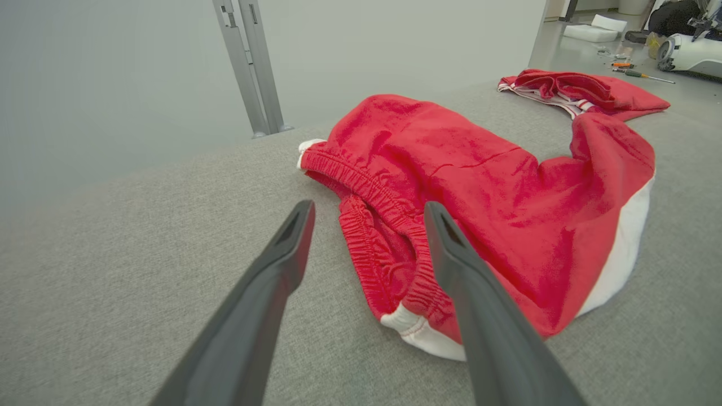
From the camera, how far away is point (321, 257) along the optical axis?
0.656 feet

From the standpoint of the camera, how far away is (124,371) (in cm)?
14.6

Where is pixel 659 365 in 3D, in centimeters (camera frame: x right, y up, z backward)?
(17.4, -10.1, -14.7)

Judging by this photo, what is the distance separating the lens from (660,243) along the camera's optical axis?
0.207m

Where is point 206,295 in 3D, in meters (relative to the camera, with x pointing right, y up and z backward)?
(-0.103, -0.068, -0.180)

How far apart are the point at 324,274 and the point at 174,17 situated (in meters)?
0.573

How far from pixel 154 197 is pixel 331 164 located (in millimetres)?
188

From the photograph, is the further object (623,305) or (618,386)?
(623,305)

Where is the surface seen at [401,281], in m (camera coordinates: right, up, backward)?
(0.025, -0.054, -0.170)

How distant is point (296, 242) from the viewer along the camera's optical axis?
0.269 ft

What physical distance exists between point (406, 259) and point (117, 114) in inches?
25.00

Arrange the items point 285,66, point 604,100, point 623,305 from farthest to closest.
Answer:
point 285,66 > point 604,100 > point 623,305

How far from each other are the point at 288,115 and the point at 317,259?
569mm

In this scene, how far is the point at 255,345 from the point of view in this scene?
0.060 metres

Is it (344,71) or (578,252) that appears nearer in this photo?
(578,252)

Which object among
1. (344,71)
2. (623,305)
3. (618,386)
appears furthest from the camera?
(344,71)

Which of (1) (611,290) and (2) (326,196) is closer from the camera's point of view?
(1) (611,290)

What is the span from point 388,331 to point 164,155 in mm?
646

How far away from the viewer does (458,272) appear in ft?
0.261

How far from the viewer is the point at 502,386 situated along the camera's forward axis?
0.054m

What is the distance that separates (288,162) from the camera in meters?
0.306

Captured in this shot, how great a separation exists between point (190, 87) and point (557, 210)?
0.651 meters

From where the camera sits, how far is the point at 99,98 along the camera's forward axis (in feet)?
1.610
